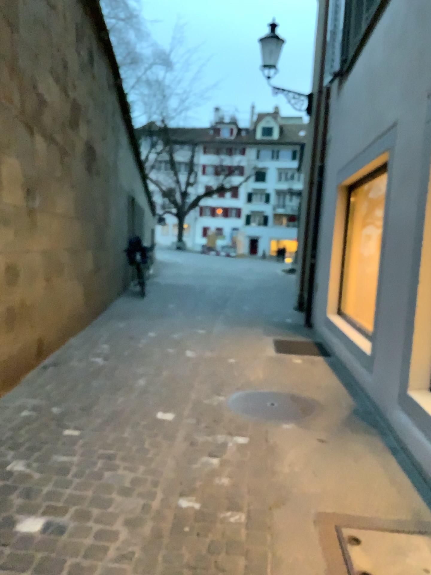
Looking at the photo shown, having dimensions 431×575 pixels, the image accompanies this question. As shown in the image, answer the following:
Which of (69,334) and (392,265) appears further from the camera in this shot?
(69,334)

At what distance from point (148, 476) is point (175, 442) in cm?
44

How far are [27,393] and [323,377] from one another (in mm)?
2554

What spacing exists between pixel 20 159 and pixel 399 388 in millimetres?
3115

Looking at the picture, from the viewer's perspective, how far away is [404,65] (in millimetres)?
3475

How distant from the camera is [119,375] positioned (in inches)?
162

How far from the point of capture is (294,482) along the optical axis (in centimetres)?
252

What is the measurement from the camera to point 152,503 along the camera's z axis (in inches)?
89.9

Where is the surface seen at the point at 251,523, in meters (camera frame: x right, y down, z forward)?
(0.16, 1.07, 2.15)

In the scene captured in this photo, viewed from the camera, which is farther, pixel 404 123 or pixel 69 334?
pixel 69 334

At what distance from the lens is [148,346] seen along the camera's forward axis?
4.99 m

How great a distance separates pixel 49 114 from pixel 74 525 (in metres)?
3.61

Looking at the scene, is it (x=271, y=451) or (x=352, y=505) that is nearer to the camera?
(x=352, y=505)

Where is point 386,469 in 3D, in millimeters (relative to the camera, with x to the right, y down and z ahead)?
(969, 1063, 2752)

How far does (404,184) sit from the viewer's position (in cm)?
345

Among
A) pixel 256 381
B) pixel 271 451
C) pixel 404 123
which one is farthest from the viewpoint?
pixel 256 381

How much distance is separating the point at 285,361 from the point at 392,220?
1924 mm

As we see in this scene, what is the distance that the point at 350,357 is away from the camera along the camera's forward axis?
15.2ft

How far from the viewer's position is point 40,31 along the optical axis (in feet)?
13.9

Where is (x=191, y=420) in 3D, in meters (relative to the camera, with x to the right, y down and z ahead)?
(-0.16, 0.94, 3.31)

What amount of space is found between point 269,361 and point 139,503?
2743mm

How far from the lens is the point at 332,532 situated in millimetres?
2090

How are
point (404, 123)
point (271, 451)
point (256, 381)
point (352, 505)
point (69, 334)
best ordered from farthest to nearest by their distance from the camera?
point (69, 334) > point (256, 381) > point (404, 123) > point (271, 451) > point (352, 505)
